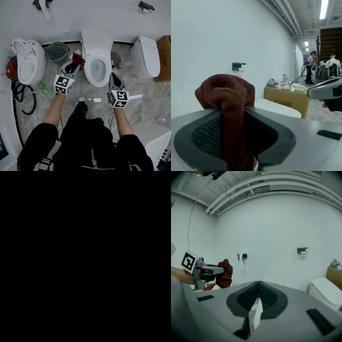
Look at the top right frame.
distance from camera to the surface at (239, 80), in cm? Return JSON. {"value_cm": 12}
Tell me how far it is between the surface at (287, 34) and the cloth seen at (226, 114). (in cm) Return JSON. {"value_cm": 403}
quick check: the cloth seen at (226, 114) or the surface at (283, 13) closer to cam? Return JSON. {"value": "cloth seen at (226, 114)"}
